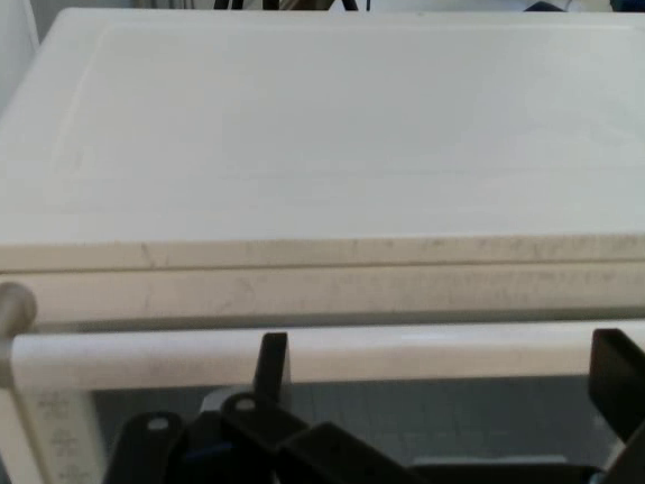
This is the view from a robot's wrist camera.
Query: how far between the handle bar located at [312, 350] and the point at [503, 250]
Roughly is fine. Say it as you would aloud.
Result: eleven centimetres
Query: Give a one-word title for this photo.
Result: Appliance
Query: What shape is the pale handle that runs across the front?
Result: It is a long, straight bar.
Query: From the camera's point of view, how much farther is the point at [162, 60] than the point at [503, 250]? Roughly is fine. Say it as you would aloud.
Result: fourteen centimetres
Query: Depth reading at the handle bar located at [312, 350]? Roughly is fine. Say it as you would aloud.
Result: twenty-nine centimetres
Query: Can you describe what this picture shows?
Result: A black gripper is in front of a white, box-like appliance with a flat top, a long handle across its front and a dark panel below.
